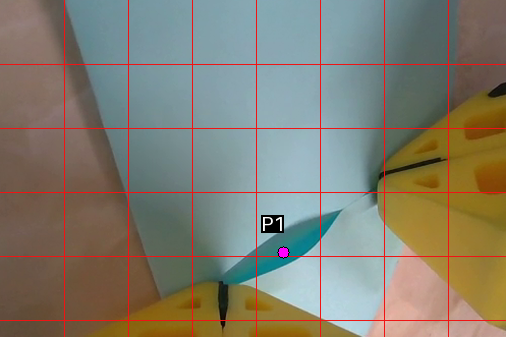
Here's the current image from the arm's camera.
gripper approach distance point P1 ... 12 mm
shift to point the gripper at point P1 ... 15 mm right and 6 mm up
